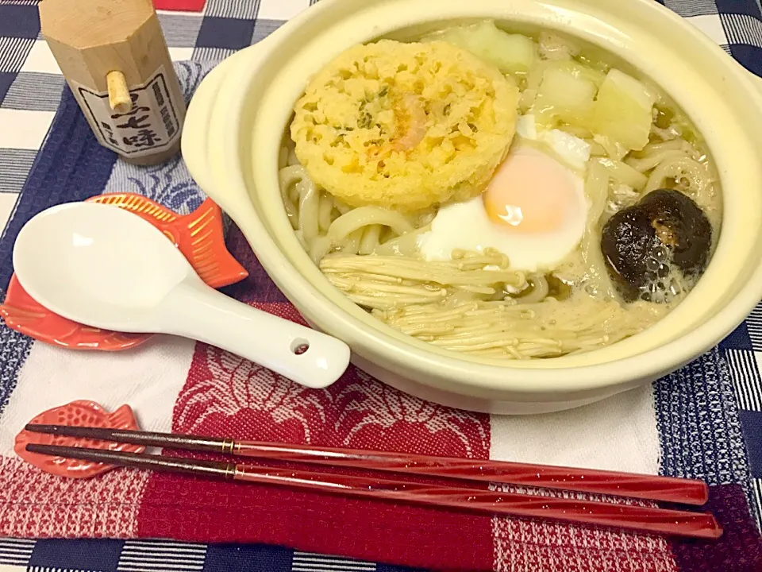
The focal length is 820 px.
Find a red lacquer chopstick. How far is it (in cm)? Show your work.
Pixel: (421, 492)
Endpoints: (31, 449), (721, 530)
Span in pixels = sqrt((721 - 31)^2 + (530 - 449)^2) = 695 px
Actual span: about 21.5 cm
Depth = focal length * actual span / span in pixels = 820 * 21.5 / 695 = 25.4 cm
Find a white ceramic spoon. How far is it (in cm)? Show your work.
Pixel: (156, 291)
Endpoints: (18, 233), (344, 369)
Span in pixels = sqrt((344 - 18)^2 + (369 - 233)^2) = 353 px
Actual span: about 12.4 cm
Depth = focal length * actual span / span in pixels = 820 * 12.4 / 353 = 28.8 cm
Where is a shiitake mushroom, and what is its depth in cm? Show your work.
Pixel: (656, 245)
Endpoints: (615, 286), (698, 205)
Span in pixels = sqrt((698 - 615)^2 + (286 - 205)^2) = 116 px
Actual span: about 4.0 cm
Depth = focal length * actual span / span in pixels = 820 * 4.0 / 116 = 28.3 cm
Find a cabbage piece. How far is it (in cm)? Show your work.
Pixel: (491, 45)
Endpoints: (429, 34), (536, 57)
Span in pixels = sqrt((536 - 429)^2 + (57 - 34)^2) = 109 px
Actual span: about 4.3 cm
Depth = focal length * actual span / span in pixels = 820 * 4.3 / 109 = 32.3 cm
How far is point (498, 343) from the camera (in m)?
0.27
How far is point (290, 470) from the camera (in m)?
0.26
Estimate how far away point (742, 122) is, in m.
0.29
